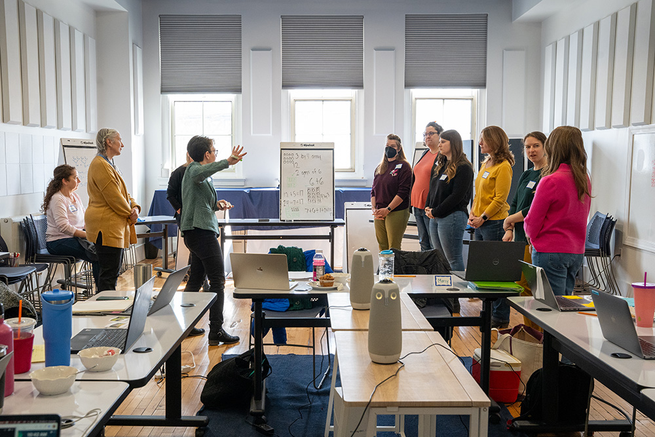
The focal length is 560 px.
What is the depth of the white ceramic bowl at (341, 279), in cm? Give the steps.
Endpoints: (329, 274), (350, 275)
Real size ≈ 10.9 cm
Size in pixels = √((350 - 329)² + (275 - 274)²) = 21 px
Depth = focal length · real size / size in pixels = 560 · 10.9 / 21 = 290.7 cm
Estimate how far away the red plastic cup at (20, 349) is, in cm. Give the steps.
Endpoints: (15, 317), (25, 372)
Real size ≈ 15.9 cm
Size in pixels = √((25 - 15)² + (372 - 317)²) = 56 px
Depth = focal length · real size / size in pixels = 560 · 15.9 / 56 = 159.0 cm
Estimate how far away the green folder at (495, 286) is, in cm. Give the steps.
Endpoints: (468, 283), (522, 287)
Real size ≈ 27.4 cm
Size in pixels = √((522 - 468)² + (287 - 283)²) = 54 px
Depth = focal length · real size / size in pixels = 560 · 27.4 / 54 = 284.1 cm
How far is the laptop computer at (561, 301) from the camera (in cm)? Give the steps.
Endpoints: (521, 267), (594, 310)
Real size ≈ 37.5 cm
Size in pixels = √((594 - 521)² + (310 - 267)²) = 85 px
Depth = focal length · real size / size in pixels = 560 · 37.5 / 85 = 247.1 cm
